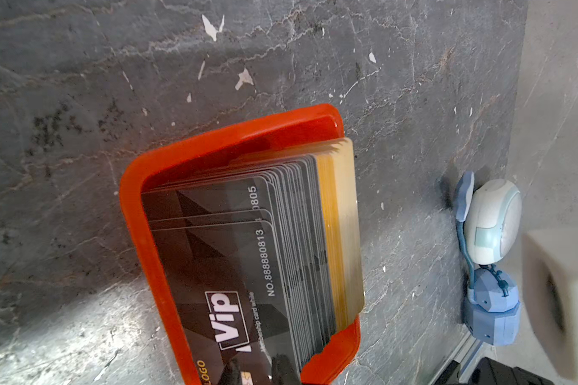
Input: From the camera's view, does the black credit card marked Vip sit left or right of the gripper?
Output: left
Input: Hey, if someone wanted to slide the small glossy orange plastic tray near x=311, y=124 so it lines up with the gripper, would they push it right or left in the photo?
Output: left
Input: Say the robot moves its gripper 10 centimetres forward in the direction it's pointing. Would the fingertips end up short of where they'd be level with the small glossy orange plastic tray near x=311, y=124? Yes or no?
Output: no
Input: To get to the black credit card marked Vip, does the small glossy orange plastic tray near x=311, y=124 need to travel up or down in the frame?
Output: down
